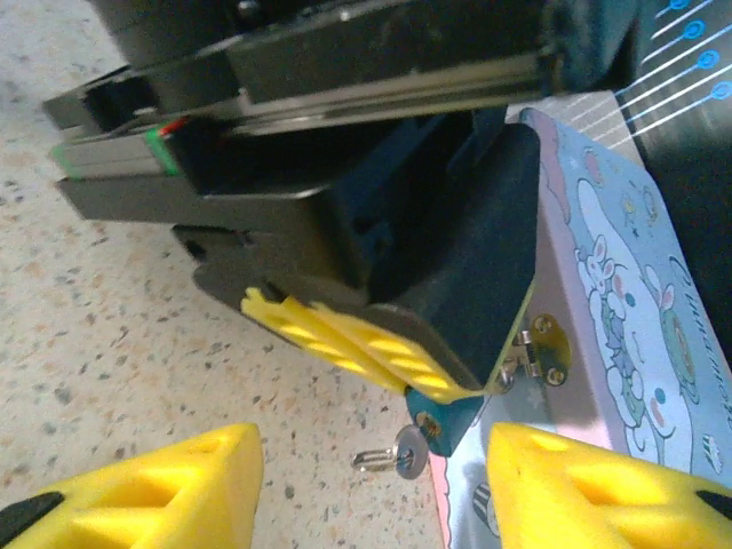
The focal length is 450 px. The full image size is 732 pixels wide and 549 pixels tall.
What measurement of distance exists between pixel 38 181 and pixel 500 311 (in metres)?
0.128

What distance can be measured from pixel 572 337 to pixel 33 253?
153mm

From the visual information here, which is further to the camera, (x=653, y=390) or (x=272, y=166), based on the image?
(x=653, y=390)

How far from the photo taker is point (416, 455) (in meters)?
0.130

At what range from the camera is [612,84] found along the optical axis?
4.9cm

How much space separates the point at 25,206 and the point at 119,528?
100 mm

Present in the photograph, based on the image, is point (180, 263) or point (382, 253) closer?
point (382, 253)

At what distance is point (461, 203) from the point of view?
7.7cm

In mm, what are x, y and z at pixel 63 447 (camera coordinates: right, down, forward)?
(-75, 42, 109)

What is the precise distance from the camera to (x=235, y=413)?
0.452 feet

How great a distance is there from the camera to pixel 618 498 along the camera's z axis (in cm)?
7.1

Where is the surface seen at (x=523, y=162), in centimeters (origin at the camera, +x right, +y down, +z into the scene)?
(3.1, -2.3, 8.8)

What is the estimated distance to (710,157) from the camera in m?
0.475

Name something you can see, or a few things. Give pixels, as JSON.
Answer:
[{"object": "small silvery key", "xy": [394, 459]}]

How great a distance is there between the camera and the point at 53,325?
0.116 m

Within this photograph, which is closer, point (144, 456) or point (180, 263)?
point (144, 456)

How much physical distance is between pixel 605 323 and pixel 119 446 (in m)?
0.149

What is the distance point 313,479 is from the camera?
0.147 m
